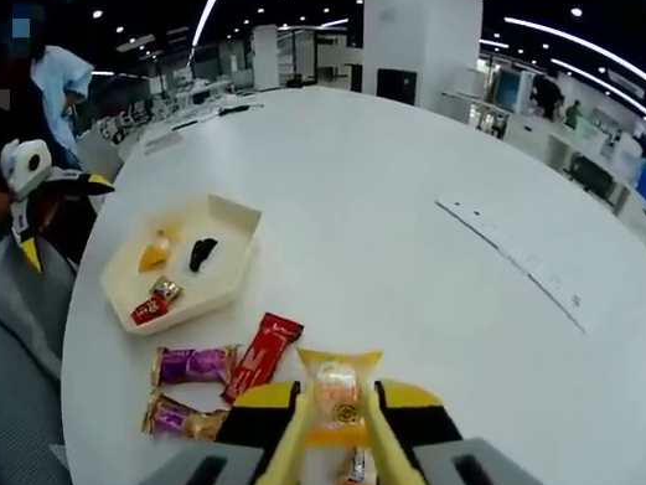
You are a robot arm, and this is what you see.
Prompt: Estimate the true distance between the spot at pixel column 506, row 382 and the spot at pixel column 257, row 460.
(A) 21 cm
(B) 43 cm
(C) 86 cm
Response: A

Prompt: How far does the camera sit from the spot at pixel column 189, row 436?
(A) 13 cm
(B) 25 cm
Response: A

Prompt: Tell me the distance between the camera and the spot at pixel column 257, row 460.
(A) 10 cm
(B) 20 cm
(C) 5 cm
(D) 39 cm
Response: C

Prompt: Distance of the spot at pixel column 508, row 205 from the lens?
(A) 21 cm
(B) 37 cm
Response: B

